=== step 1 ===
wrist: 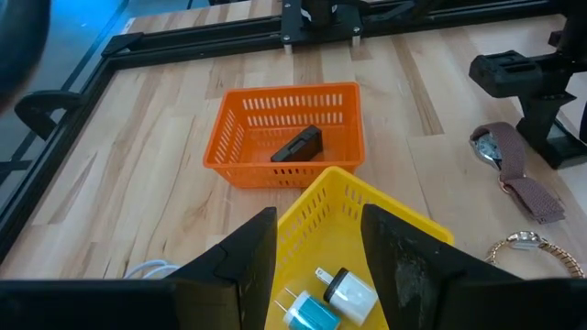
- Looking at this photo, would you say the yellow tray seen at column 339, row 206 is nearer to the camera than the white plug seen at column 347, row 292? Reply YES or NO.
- NO
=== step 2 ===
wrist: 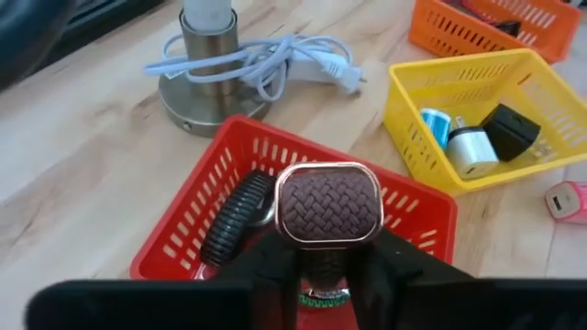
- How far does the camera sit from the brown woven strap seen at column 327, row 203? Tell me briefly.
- I'd say 7.0 cm.
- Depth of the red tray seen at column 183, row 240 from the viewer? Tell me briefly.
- Roughly 17.3 cm from the viewpoint.
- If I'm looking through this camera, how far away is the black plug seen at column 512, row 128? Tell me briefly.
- Around 24.7 cm.
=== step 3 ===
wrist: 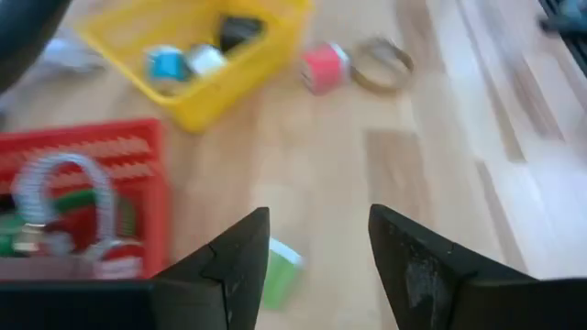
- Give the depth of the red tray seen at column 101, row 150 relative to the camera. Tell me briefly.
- About 18.7 cm from the camera.
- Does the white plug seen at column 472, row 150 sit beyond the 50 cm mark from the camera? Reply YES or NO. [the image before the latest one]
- NO
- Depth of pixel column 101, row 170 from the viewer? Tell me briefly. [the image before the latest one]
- Estimated at 22.6 cm.
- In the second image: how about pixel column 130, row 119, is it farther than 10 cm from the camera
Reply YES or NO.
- YES
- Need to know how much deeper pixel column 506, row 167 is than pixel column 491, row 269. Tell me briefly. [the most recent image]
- It's 18.0 cm deeper.
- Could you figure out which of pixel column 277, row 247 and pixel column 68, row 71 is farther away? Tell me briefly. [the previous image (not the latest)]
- It's pixel column 68, row 71.
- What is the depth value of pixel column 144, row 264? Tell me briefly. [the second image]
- 14.5 cm, roughly.
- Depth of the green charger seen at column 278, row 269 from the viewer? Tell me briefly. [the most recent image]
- The camera is 16.8 cm from the green charger seen at column 278, row 269.
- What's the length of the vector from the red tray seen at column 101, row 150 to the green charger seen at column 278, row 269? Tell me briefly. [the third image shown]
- About 13.4 cm.
